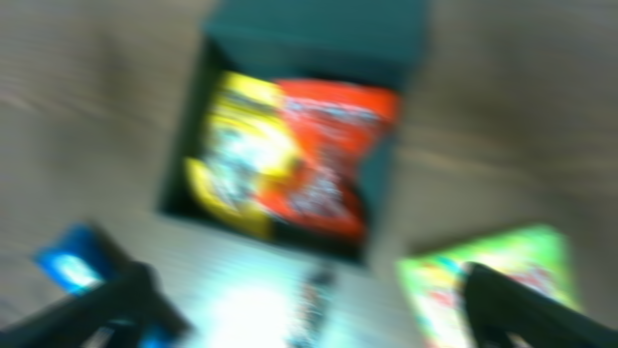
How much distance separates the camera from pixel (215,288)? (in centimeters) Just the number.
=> 34.4
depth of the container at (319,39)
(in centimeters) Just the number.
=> 27.9
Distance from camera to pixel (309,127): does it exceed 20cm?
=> Yes
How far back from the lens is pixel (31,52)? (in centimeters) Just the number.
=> 41.8
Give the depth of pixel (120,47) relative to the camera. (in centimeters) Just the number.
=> 39.9
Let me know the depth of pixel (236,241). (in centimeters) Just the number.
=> 34.7
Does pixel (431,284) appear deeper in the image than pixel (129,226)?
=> No
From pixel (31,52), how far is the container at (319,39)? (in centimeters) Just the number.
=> 40.8
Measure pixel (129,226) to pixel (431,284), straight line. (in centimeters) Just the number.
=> 33.6
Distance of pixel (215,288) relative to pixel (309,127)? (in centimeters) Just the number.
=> 20.3
